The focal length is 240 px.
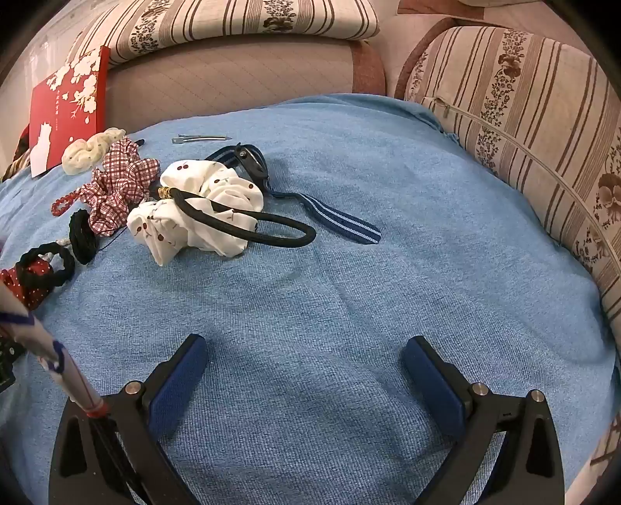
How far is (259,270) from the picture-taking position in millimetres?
133

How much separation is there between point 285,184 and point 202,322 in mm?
124

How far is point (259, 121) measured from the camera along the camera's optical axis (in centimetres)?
30.3

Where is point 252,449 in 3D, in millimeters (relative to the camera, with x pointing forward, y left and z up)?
(74, 22, -73)

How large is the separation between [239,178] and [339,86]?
437 millimetres

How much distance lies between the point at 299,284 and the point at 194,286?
5.9 centimetres

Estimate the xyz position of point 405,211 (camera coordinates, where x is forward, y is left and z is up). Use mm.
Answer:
(176, -79, 45)

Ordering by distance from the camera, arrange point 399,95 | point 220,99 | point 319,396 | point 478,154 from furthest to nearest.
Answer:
point 399,95, point 220,99, point 478,154, point 319,396

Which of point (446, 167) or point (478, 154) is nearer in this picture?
point (446, 167)

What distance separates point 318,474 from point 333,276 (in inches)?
3.99

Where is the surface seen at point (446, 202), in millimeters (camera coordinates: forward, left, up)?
(192, -132, 62)

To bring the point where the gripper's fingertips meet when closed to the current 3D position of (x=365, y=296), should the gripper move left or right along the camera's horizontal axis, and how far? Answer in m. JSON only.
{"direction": "right", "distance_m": 0.030}

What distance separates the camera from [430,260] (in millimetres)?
145

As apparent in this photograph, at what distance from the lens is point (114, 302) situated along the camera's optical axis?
0.363 feet

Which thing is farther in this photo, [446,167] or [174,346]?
[446,167]

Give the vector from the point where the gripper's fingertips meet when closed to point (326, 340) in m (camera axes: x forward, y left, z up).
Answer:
(-0.021, -0.008, 0.003)

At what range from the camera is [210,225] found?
0.106 meters

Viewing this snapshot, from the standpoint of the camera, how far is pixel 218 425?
0.261ft

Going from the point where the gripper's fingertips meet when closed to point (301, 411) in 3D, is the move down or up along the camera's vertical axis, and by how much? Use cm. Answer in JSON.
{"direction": "down", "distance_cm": 2.3}

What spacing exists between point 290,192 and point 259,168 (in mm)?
31

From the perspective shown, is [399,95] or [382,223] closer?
[382,223]

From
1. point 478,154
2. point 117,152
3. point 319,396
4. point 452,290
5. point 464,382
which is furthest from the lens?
point 478,154

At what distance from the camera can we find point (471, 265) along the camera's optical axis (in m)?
0.144

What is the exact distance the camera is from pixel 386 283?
5.16 inches

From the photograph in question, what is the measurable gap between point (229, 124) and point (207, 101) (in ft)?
0.565

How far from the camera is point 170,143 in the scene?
0.251 m

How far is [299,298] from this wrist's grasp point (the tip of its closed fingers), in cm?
2.3
